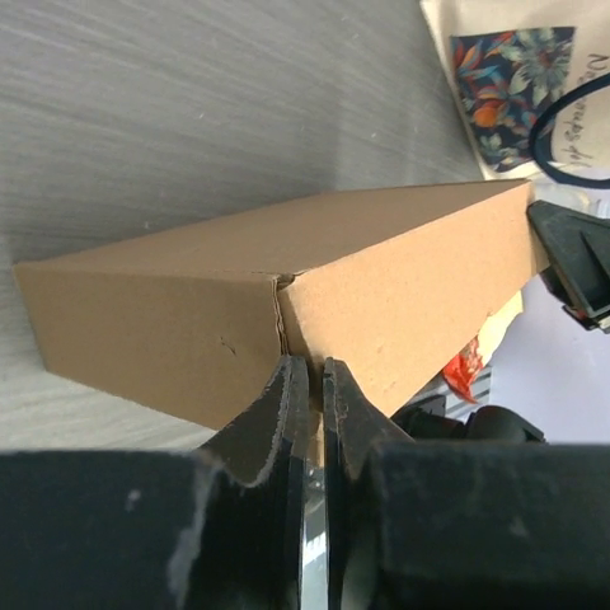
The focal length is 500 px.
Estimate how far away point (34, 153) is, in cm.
24.9
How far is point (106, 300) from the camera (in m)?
0.200
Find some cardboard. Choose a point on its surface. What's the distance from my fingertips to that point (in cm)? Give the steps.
Where the fingertips would meet: pixel (312, 368), depth: about 14.9 cm
Cardboard: pixel (174, 320), depth: about 17.6 cm
Forward = object depth - fingertip depth = 17.6 - 14.9 = 2.7 cm
Right of the fingertips: about -4.9 cm
Down from the fingertips: about -1.4 cm
Distance = sqrt(forward^2 + right^2 + down^2) = sqrt(2.7^2 + (-4.9)^2 + (-1.4)^2) = 5.8 cm
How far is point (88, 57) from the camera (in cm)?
26.6
